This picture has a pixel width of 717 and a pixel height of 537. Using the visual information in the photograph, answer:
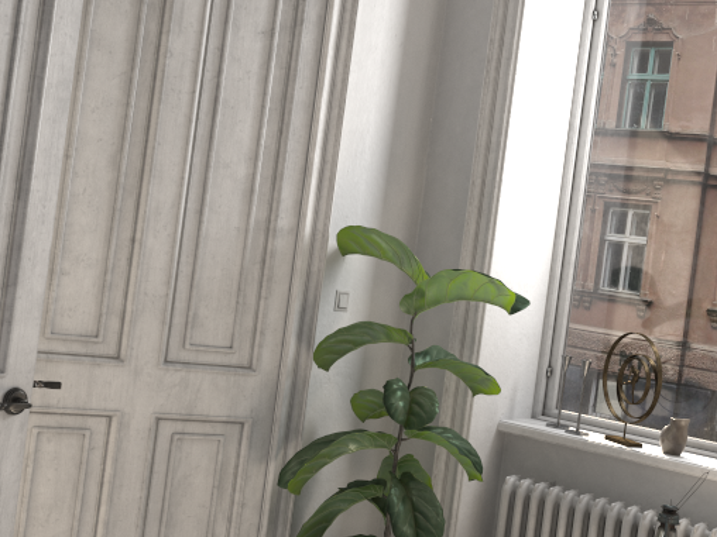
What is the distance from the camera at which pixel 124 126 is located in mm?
4177

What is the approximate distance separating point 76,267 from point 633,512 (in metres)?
2.15

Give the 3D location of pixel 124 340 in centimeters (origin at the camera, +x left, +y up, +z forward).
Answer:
(79, -24, 422)

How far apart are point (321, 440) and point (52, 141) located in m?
1.51

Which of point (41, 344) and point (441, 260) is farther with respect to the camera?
point (441, 260)

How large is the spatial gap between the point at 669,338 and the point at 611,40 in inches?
49.1

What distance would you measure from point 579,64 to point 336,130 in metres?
1.23

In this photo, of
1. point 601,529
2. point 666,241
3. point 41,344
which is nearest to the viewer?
point 41,344

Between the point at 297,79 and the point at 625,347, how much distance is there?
1720mm

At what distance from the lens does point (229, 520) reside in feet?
14.7

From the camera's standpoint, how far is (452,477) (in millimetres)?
4873

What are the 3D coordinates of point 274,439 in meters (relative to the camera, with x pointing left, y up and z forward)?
(0.30, -0.61, 4.50)

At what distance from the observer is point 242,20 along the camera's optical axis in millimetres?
4348

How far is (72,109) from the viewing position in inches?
161

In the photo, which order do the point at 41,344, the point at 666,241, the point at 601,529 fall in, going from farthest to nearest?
the point at 666,241, the point at 601,529, the point at 41,344

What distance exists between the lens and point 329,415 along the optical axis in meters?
4.74

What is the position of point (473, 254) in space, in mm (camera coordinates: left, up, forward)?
(-446, 56, 4870)

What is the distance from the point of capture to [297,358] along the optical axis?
4542mm

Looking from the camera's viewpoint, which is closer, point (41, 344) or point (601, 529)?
point (41, 344)

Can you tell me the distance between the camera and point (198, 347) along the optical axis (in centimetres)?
436

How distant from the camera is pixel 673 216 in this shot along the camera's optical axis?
493 cm

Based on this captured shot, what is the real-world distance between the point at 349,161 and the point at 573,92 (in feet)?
3.64

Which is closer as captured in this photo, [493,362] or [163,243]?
[163,243]
